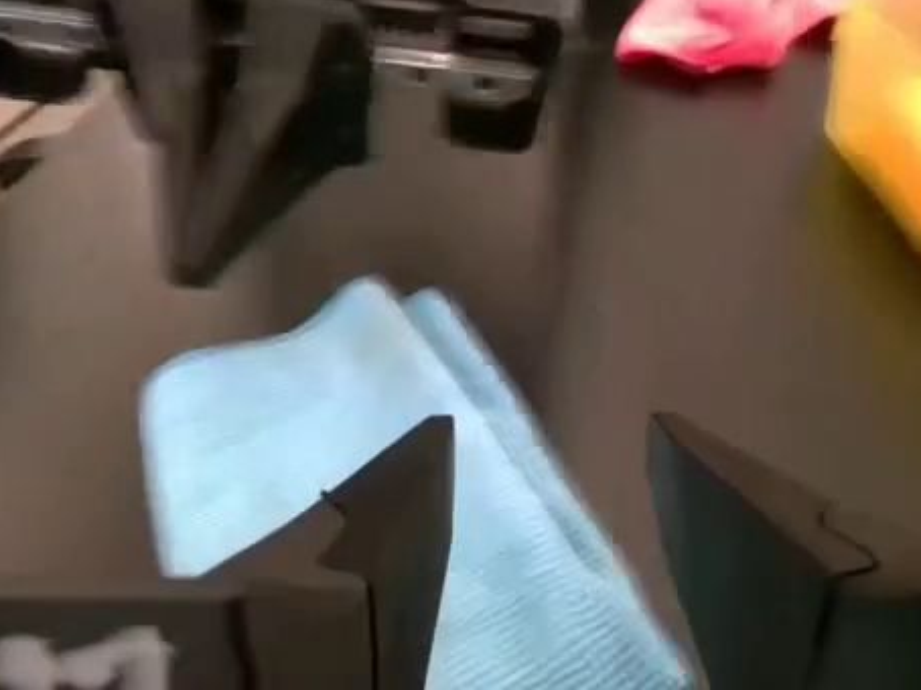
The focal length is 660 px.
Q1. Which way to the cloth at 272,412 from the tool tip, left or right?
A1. left

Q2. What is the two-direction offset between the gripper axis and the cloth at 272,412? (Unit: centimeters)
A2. 8.5 to the left, then 5.3 down

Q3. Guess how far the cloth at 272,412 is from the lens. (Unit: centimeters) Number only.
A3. 22.9

